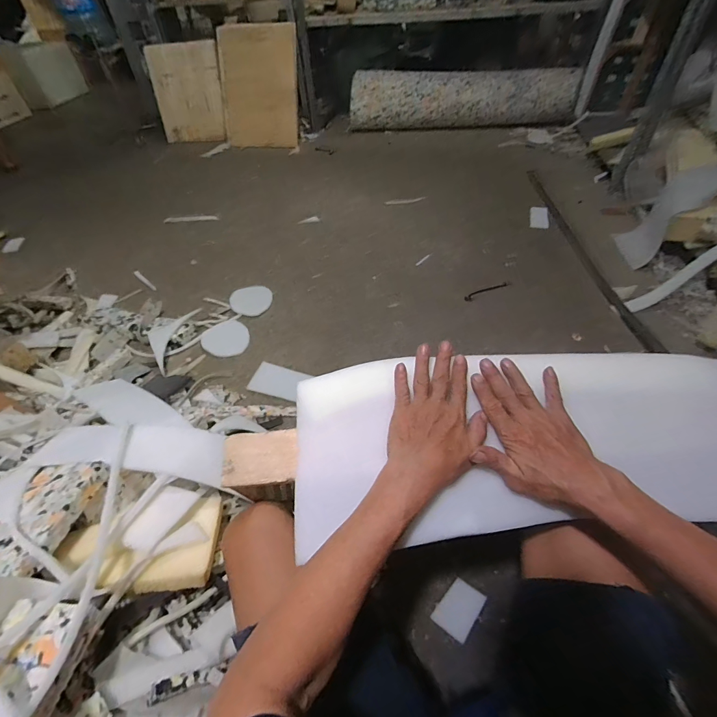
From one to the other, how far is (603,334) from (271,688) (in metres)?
1.335

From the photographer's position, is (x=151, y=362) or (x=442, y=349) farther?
(x=151, y=362)

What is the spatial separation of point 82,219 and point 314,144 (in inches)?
60.13

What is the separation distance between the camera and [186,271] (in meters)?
1.552

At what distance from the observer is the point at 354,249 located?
1519 mm

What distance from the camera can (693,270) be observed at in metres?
1.113

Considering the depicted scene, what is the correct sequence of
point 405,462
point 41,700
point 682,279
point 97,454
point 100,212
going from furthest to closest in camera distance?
point 100,212
point 682,279
point 97,454
point 41,700
point 405,462

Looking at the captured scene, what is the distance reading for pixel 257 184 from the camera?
2110 mm

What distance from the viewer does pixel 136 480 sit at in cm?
74.3

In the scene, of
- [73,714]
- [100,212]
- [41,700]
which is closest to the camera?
[41,700]

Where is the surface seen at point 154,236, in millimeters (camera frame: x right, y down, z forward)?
(-998, -600, 1783)

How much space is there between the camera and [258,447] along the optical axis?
439 mm

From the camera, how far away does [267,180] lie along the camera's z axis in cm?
213.4

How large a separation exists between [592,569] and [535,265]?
1.259 m

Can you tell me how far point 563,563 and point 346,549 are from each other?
0.966 feet

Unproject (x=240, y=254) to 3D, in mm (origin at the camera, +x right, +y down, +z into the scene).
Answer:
(-521, -461, 1609)

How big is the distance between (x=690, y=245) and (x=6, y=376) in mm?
2163

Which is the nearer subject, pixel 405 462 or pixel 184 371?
pixel 405 462

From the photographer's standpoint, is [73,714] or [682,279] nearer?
[73,714]

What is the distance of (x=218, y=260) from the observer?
5.206 feet

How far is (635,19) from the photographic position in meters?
1.792

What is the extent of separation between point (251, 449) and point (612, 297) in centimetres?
133.8

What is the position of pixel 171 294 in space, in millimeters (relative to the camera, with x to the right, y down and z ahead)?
(-730, -250, 1423)
